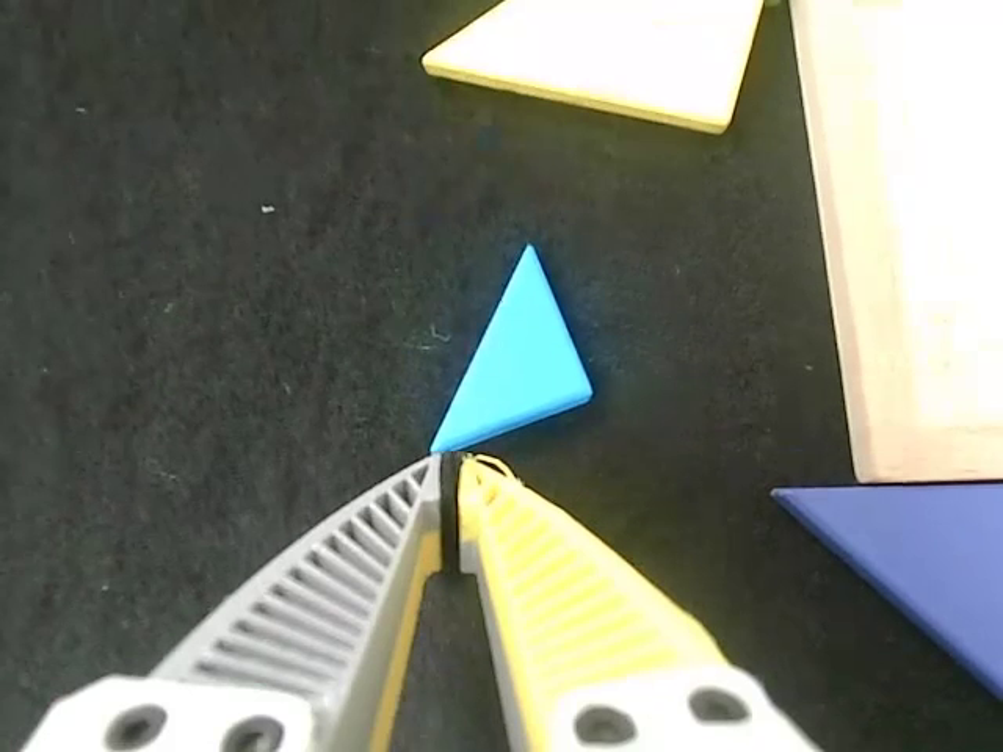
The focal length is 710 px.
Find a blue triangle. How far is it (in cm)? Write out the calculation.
Position in the image: (517, 367)
Edge pixels: (478, 347), (588, 399)
Size in pixels = √((588 − 478)² + (399 − 347)²) = 122 px
True size ≈ 2.4 cm
Depth = focal length × true size ÷ size in pixels = 710 × 2.4 ÷ 122 = 14.0 cm
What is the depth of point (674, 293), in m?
0.148
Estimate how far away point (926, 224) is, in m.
0.146
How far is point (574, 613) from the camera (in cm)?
9.2
